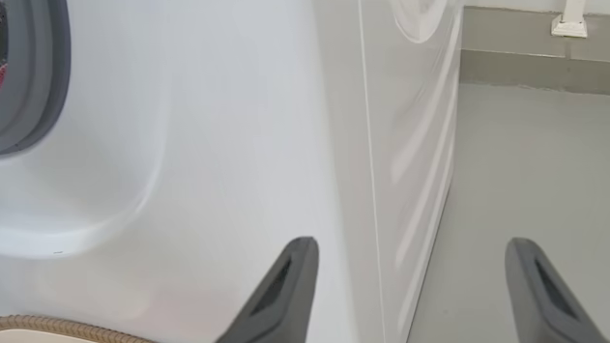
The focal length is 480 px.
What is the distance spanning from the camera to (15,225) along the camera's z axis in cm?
39.7

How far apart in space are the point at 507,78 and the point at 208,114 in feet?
2.720

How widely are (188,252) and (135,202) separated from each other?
4.3 centimetres

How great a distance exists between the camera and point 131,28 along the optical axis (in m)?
0.229

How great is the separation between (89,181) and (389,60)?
0.202 meters

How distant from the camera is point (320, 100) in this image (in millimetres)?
193

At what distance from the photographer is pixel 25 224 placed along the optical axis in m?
0.391

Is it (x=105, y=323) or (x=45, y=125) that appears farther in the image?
(x=105, y=323)

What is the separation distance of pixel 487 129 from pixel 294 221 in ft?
2.133

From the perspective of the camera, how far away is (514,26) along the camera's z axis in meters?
0.935

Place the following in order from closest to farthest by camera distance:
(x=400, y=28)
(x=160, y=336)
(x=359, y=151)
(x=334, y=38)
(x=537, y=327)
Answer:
(x=537, y=327) < (x=334, y=38) < (x=359, y=151) < (x=400, y=28) < (x=160, y=336)

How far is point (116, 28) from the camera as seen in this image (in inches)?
9.21

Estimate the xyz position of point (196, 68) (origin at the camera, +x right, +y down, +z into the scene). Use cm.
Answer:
(-4.4, -4.2, 20.5)

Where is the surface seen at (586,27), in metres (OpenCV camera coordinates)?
(0.583, -0.304, 0.906)

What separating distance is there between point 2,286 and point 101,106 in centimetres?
25.8

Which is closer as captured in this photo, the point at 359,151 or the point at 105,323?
the point at 359,151

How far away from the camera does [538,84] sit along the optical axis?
88.3cm

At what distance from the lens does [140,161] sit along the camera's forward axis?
285mm

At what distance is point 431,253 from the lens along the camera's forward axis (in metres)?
0.593

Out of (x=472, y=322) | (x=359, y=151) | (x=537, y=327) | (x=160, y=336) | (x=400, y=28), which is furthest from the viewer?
(x=472, y=322)

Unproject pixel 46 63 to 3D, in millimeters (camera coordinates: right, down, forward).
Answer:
(-130, -55, 265)

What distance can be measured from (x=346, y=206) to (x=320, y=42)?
0.088 meters

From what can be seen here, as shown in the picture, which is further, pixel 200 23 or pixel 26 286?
pixel 26 286
